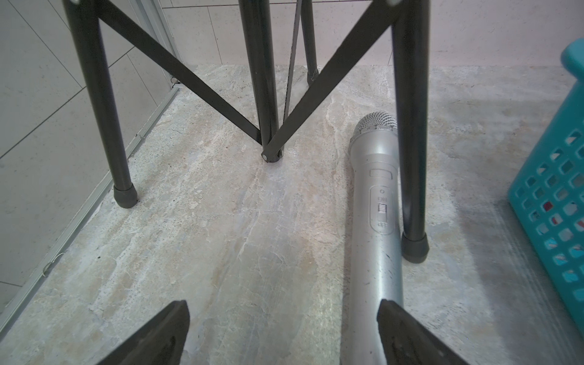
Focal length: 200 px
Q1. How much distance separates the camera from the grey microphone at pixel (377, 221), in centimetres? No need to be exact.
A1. ~15 cm

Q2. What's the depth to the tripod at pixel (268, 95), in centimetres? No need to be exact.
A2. ~16 cm

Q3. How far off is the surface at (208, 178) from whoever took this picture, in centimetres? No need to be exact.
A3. ~22 cm

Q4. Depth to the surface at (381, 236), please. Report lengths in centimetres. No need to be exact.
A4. ~14 cm

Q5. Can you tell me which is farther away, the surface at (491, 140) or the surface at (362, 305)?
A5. the surface at (491, 140)

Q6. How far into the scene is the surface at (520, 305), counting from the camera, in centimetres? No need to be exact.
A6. ~14 cm

